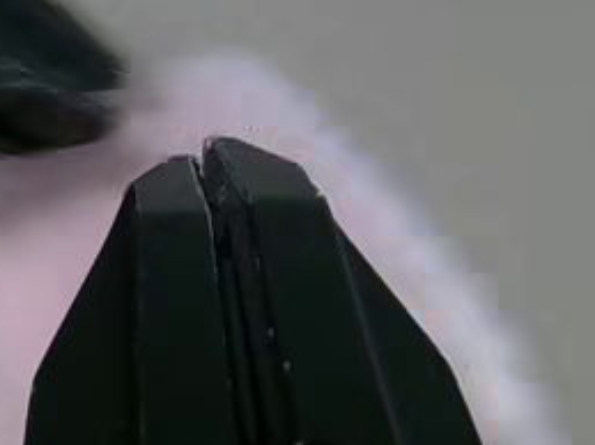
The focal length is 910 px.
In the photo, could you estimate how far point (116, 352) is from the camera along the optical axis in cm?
6.7

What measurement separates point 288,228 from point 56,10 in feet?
0.324

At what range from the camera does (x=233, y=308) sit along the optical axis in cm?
7.2

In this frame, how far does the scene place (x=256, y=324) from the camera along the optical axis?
7.0 centimetres

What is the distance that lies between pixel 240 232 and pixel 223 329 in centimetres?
1.2

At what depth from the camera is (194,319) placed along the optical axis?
0.222 feet

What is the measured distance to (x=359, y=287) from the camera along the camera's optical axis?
0.242 ft

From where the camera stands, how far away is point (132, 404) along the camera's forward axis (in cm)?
6.3

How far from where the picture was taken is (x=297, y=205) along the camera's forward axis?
80 mm

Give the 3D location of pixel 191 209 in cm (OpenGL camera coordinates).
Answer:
(-0.9, 0.1, -7.8)

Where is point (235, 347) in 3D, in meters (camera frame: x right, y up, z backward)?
(-0.005, -0.009, -0.069)

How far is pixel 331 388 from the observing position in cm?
6.5

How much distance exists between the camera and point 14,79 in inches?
5.61

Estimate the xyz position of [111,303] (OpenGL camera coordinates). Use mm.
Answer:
(-14, -6, -70)
